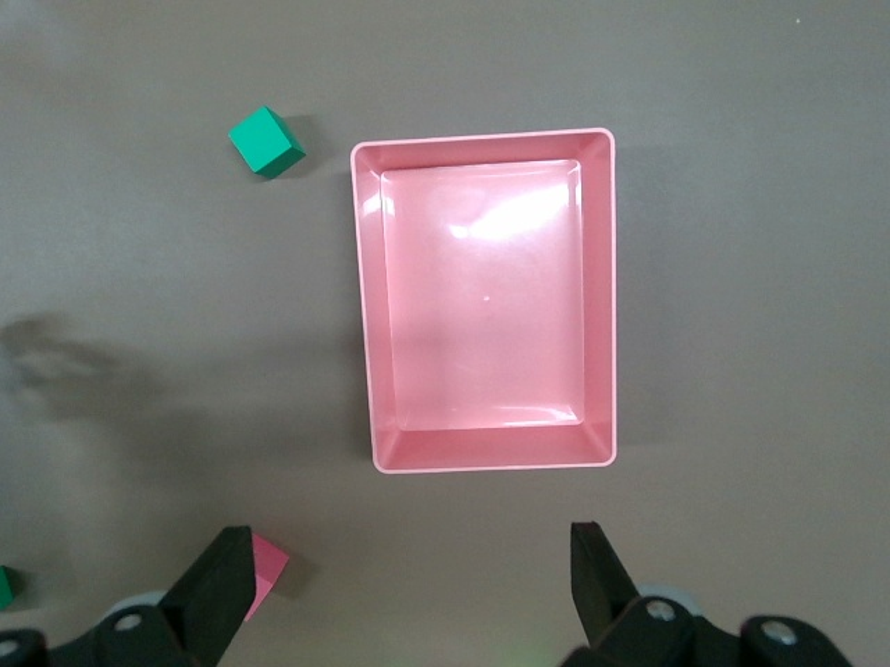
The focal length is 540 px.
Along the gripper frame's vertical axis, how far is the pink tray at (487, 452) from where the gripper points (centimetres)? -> 11.0cm down.
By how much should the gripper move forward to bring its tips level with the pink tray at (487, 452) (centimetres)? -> 39.5cm.
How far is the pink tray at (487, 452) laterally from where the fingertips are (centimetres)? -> 5.6cm right.
